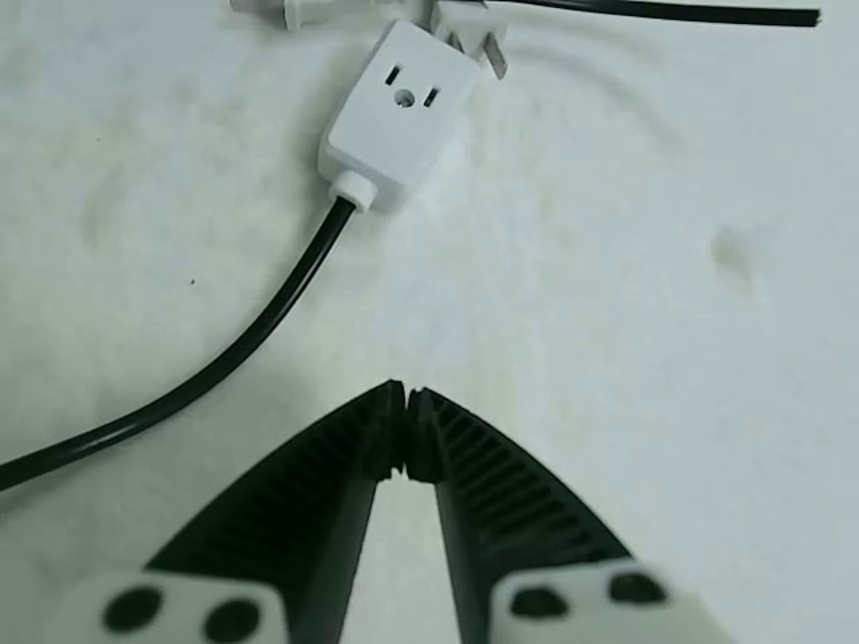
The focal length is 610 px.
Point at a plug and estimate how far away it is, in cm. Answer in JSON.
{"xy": [383, 141], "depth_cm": 15.8}
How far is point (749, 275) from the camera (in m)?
0.202
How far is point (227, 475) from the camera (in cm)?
14.7
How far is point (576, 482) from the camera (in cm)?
16.8
